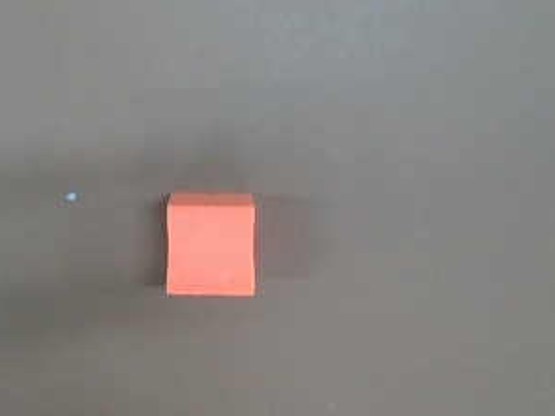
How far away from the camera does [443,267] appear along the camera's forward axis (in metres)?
0.573

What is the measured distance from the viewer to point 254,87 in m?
0.535

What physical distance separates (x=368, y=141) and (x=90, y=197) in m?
0.212

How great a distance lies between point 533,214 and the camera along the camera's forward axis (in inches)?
22.48

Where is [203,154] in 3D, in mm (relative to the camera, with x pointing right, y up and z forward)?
(-56, 40, 541)

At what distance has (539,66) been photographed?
1.806 ft

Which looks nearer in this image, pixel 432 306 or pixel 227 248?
pixel 227 248

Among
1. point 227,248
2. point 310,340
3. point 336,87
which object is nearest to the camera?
point 227,248

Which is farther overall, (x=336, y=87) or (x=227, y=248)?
(x=336, y=87)

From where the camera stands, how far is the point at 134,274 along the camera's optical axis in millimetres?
553

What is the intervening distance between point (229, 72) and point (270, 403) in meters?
0.263

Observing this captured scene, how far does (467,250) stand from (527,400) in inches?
5.36

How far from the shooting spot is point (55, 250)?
1.784 feet

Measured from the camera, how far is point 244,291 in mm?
499

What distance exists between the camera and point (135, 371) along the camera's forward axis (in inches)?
22.33

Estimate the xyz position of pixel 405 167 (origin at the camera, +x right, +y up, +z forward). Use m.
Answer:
(0.095, 0.030, 0.556)

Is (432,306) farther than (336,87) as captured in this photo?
Yes

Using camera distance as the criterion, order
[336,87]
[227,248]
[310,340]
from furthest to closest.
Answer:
[310,340]
[336,87]
[227,248]

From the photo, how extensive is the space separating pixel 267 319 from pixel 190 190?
0.118m

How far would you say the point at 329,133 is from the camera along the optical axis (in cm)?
54.6

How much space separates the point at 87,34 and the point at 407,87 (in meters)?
0.238

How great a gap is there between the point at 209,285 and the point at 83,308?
0.121 m

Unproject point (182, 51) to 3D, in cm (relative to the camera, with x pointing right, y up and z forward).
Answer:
(-7.0, 11.4, 52.5)
